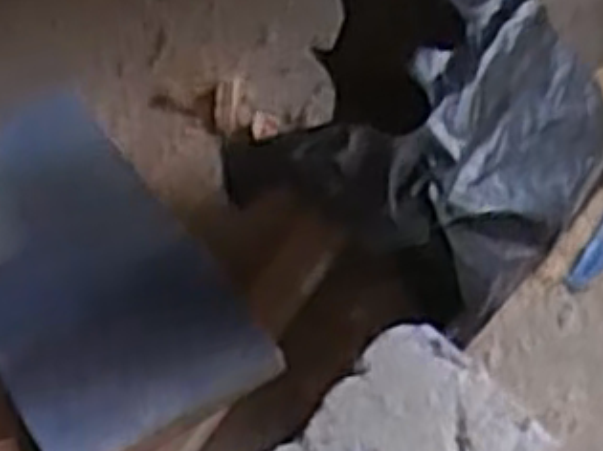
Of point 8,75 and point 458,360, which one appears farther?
point 8,75

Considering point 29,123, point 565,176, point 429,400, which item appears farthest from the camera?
point 29,123

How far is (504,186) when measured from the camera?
0.682m

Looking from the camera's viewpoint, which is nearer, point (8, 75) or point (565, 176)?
point (565, 176)

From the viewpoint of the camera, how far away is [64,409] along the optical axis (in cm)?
70.9

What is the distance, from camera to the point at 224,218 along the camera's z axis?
0.790m

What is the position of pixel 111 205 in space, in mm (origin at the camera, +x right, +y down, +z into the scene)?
(-118, -12, 811)

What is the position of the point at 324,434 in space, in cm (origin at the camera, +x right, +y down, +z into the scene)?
(1.1, 10.3, 63.0)

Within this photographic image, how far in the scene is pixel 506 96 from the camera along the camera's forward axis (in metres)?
0.689

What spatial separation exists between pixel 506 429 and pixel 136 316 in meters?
0.247

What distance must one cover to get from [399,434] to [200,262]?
20.0 centimetres

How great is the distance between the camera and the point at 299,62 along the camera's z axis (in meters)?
0.885

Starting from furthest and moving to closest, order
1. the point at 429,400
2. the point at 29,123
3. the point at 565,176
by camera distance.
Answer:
the point at 29,123
the point at 565,176
the point at 429,400

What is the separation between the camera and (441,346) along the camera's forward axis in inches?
25.93

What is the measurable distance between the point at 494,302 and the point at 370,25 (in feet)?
0.578

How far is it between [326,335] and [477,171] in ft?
0.490

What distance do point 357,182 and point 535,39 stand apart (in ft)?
0.484

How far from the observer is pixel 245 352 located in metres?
0.724

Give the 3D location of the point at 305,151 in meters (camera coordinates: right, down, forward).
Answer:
(0.002, -0.036, 0.641)

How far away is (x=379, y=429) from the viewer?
24.87 inches

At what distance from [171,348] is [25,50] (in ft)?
1.040

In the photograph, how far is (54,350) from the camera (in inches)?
29.43
